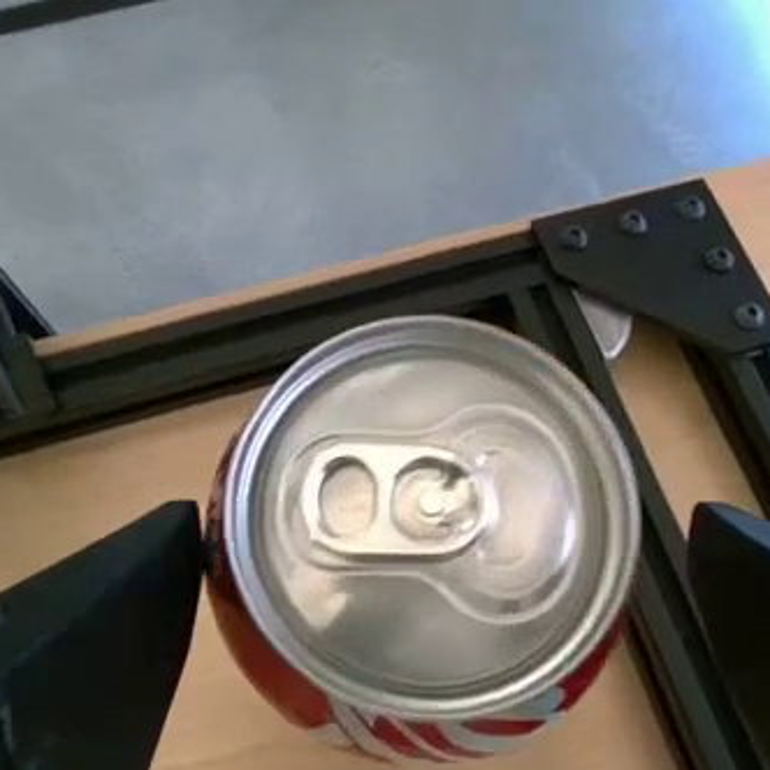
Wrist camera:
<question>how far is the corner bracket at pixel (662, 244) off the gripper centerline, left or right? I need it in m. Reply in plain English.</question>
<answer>About 0.075 m right, I think.</answer>
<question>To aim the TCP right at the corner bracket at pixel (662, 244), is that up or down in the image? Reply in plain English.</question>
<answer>The answer is up.</answer>
